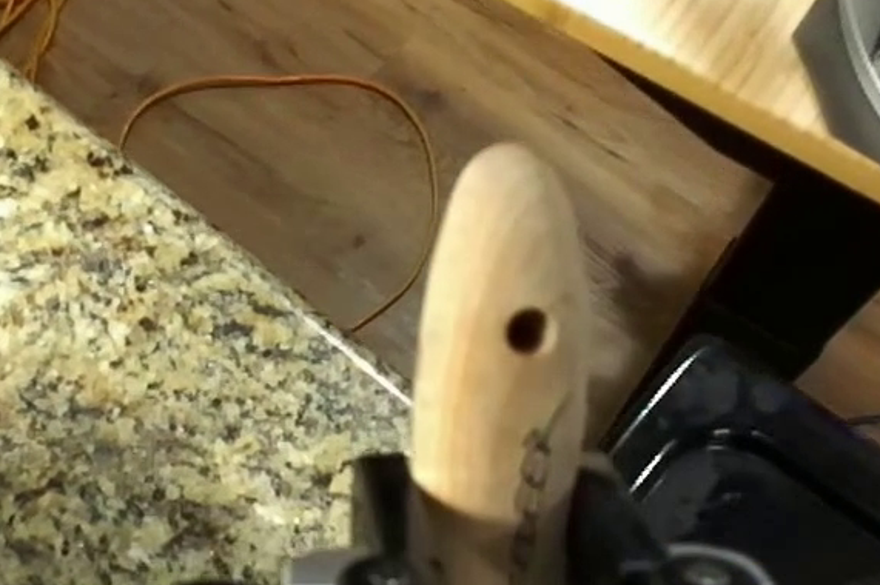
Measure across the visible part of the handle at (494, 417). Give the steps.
Physical size ≈ 2.2 cm
Edges: (414, 415), (583, 420)
Apparent size = sqrt((583 - 414)^2 + (420 - 415)^2) = 169 px
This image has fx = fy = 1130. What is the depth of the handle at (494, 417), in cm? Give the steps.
Distance = focal length * physical size / apparent size = 1130 * 2.2 / 169 = 14.7 cm
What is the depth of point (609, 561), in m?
0.135
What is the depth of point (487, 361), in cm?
14.5
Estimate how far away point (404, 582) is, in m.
0.126
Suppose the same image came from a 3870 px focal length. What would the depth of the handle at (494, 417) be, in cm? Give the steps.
Distance = focal length * physical size / apparent size = 3870 * 2.2 / 169 = 50.4 cm
